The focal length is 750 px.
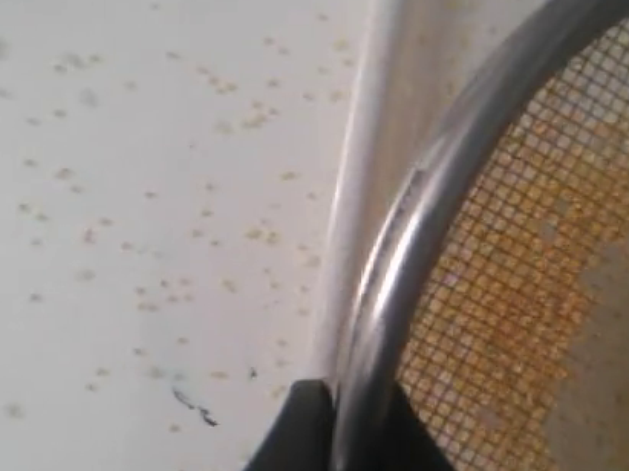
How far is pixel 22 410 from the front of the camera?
0.184 m

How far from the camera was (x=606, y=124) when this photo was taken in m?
0.175

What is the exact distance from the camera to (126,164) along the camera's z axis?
0.602 ft

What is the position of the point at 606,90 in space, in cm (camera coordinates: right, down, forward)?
(6.7, -3.3, 17.1)

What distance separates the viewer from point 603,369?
0.596 feet

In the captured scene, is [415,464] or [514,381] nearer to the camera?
[415,464]

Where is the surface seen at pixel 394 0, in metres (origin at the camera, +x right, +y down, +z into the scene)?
(0.019, -0.057, 0.184)

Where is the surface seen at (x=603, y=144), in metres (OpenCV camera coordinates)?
(0.068, -0.021, 0.176)

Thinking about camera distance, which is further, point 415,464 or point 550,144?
point 550,144

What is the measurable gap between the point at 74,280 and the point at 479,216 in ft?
0.321

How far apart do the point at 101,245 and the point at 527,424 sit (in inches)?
4.38

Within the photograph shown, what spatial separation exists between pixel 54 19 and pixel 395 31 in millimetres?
81

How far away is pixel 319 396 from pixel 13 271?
104 mm

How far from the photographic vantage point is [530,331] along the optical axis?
0.590 ft

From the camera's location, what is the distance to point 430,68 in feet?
0.612

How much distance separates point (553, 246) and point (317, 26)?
79 millimetres

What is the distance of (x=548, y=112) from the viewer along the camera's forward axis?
0.175 metres

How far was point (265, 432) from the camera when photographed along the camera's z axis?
0.190 metres

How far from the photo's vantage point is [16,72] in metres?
0.180
